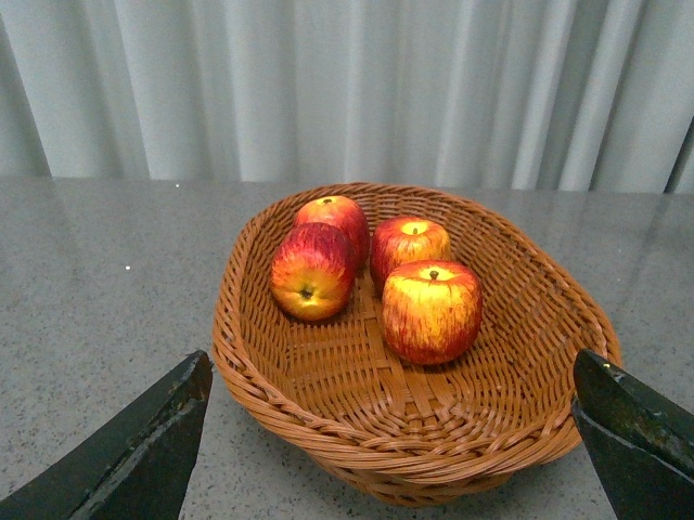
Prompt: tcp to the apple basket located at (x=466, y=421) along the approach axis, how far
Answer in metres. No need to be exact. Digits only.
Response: 0.09

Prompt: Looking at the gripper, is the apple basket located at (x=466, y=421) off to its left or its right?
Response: right

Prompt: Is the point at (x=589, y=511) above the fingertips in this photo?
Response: no

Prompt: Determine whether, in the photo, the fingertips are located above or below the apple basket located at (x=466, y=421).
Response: above

